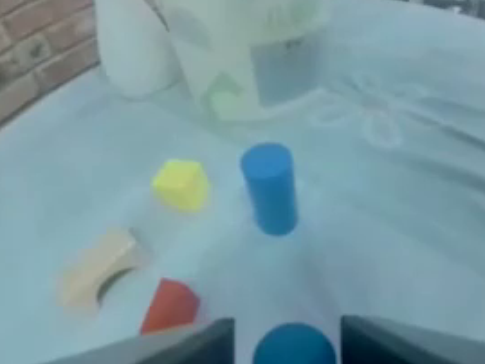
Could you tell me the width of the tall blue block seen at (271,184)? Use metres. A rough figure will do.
Measured across, the tall blue block seen at (271,184) comes to 0.03 metres.
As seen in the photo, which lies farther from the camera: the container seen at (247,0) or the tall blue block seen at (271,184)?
Looking at the container seen at (247,0) and the tall blue block seen at (271,184), the one further back is the container.
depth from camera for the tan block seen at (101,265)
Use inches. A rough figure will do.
The tan block seen at (101,265) sits 6 inches from the camera.
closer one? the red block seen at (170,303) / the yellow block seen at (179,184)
Comparing the red block seen at (170,303) and the yellow block seen at (179,184), the smaller distance from the camera belongs to the red block.
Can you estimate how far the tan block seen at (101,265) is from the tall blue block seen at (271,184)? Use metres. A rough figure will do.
Measured in 3D, the distance from the tall blue block seen at (271,184) to the tan block seen at (101,265) is 0.13 metres.
